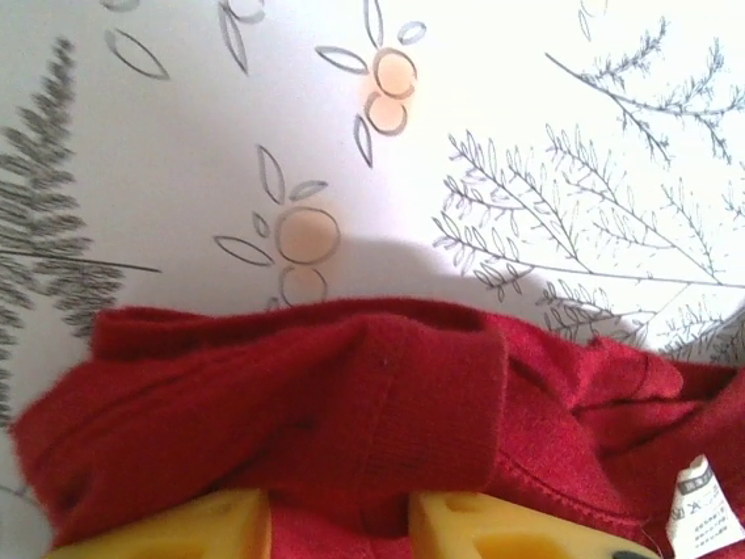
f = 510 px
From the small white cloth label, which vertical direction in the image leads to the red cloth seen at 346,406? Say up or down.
Up.
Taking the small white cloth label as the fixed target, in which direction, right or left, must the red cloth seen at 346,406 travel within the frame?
Right.
